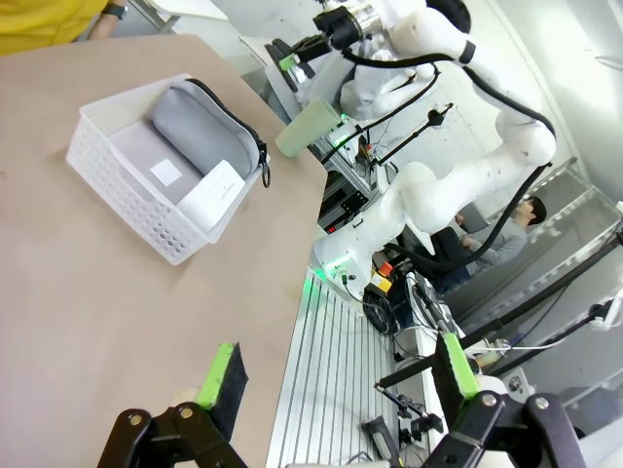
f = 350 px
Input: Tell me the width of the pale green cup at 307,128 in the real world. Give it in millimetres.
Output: 82 millimetres.
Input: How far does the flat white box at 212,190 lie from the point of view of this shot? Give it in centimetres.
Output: 40.1 centimetres.
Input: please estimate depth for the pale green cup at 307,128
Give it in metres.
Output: 0.854 metres.
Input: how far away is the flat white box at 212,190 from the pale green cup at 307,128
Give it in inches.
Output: 20.6 inches.
